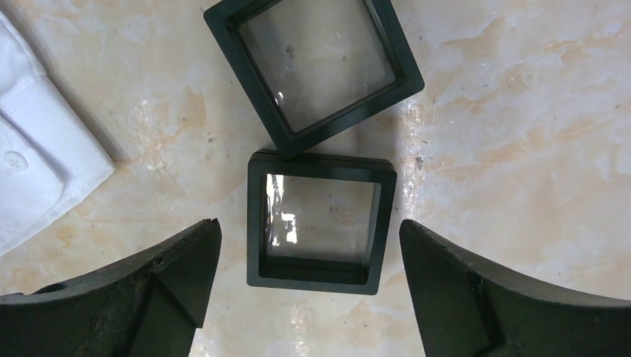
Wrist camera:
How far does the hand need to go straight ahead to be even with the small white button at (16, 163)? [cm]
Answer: 3.5 centimeters along the approach axis.
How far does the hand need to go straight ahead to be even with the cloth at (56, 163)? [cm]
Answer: 3.5 centimeters along the approach axis.
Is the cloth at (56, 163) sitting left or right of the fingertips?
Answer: Left, no doubt.
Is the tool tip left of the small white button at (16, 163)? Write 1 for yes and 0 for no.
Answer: 0
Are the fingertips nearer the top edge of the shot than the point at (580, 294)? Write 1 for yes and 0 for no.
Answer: 1.
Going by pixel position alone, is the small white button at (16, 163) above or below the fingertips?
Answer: The small white button at (16, 163) appears above the fingertips in the shot.
